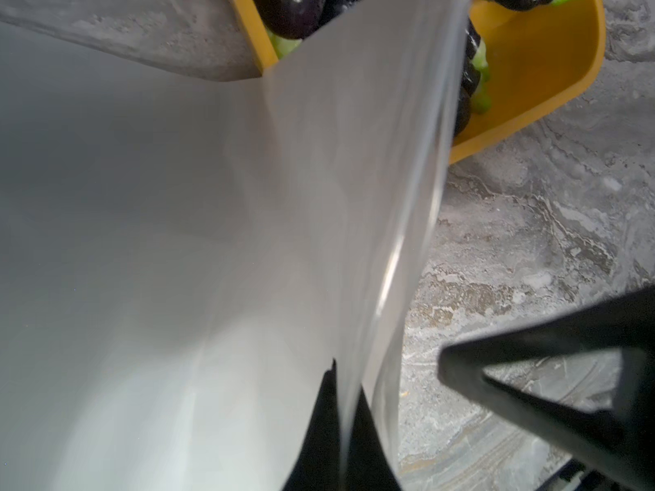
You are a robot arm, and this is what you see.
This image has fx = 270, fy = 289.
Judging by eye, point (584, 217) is 0.280 m from the camera.
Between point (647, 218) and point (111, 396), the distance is 0.546 m.
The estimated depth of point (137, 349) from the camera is 0.169 m.
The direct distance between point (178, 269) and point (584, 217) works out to 0.387 m.
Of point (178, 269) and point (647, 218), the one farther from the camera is point (647, 218).
